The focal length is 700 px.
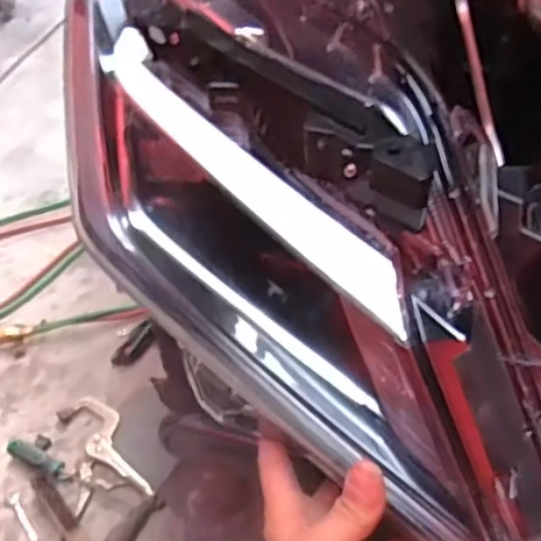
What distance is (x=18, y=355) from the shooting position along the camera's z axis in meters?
1.275

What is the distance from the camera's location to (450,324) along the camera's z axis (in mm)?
354

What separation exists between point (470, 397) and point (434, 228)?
90 millimetres

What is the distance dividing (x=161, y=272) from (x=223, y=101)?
114 mm

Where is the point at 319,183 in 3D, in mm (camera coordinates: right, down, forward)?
(27, -48, 401)

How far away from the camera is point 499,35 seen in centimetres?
63.5

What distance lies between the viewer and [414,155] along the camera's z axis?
363mm

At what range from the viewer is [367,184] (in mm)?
378

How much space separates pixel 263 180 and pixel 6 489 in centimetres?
85.7

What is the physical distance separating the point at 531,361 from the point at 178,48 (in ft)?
0.969

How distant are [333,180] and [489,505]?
18.6 centimetres

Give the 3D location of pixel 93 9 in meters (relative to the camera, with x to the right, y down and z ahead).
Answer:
(-0.121, -0.175, 0.493)

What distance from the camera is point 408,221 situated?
1.199ft

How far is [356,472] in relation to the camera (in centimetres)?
35.6

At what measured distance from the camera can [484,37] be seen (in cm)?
64.3

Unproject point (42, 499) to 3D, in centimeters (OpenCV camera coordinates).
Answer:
(-34.2, 34.5, 101.5)

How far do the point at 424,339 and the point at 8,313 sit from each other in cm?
116.9

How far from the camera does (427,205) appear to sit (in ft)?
1.219
